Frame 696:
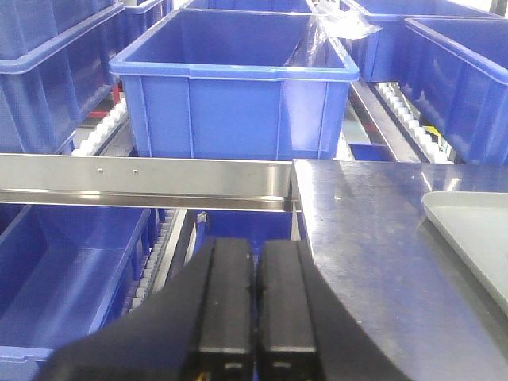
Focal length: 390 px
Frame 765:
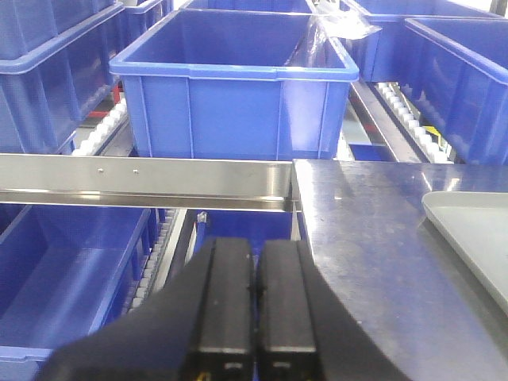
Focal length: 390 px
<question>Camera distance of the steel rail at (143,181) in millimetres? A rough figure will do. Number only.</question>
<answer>650</answer>
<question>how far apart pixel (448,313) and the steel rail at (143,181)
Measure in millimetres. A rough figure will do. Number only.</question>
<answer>478</answer>
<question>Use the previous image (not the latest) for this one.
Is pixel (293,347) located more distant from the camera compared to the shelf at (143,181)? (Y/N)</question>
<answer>N.</answer>
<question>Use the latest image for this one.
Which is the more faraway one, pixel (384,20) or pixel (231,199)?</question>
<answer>pixel (384,20)</answer>
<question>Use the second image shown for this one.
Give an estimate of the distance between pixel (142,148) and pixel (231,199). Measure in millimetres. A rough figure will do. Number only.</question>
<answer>171</answer>
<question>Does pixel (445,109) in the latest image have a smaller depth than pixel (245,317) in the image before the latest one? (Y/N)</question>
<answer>N.</answer>
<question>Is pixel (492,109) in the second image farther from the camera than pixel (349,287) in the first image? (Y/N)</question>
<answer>Y.</answer>
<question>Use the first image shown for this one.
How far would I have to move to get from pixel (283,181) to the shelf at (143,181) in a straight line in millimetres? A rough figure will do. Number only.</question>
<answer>231</answer>
